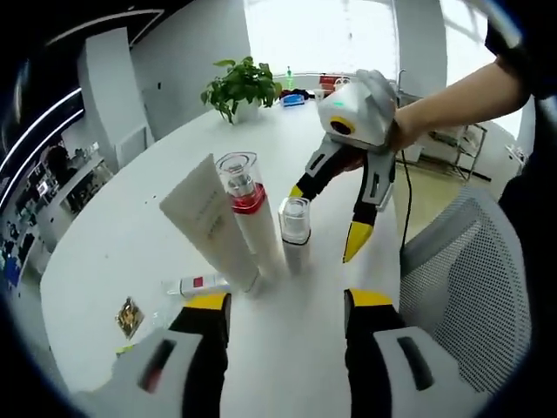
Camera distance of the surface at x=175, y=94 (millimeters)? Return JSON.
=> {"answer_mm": 2208}
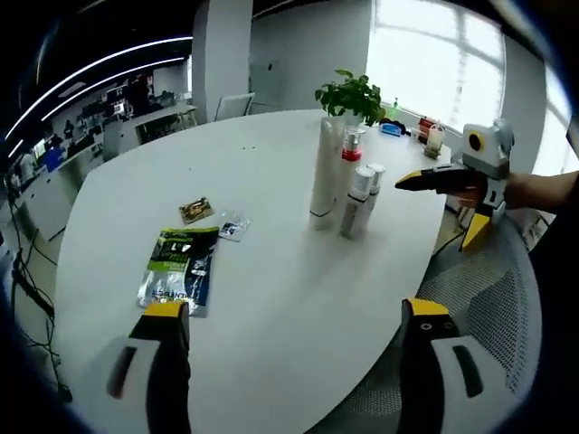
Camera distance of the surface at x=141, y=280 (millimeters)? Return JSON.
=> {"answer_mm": 215}
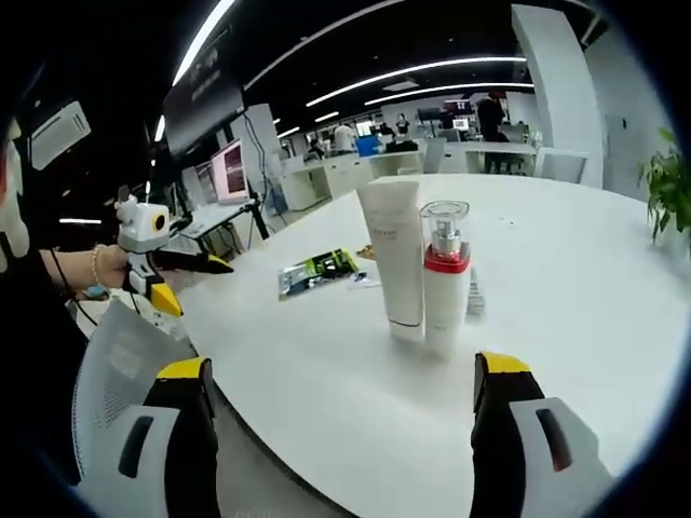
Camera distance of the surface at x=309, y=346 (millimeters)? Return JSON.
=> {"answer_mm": 296}
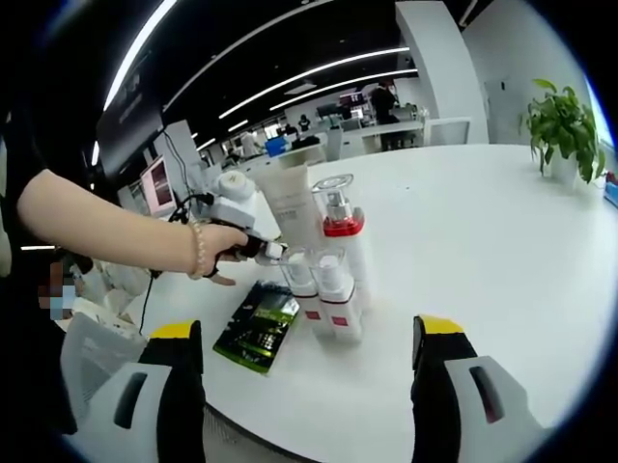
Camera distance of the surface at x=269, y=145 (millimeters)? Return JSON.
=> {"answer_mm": 2744}
